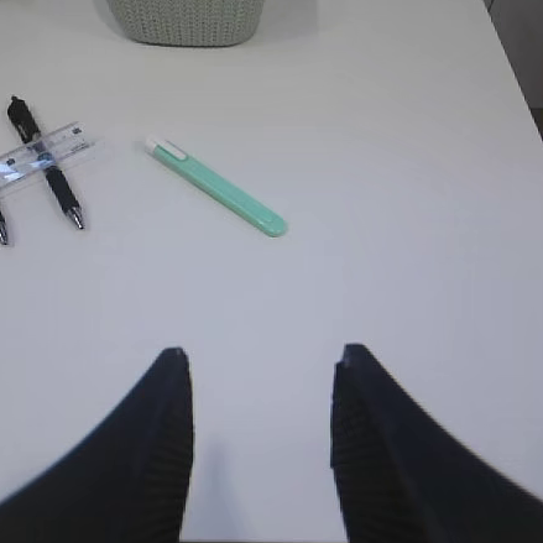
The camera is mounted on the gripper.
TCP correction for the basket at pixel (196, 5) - 4.4 centimetres left and 3.8 centimetres up
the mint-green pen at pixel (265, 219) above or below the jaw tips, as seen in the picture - above
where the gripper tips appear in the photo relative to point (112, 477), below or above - above
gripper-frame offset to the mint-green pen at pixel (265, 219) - 0.9 centimetres right, 9.0 centimetres down and 28.6 centimetres forward
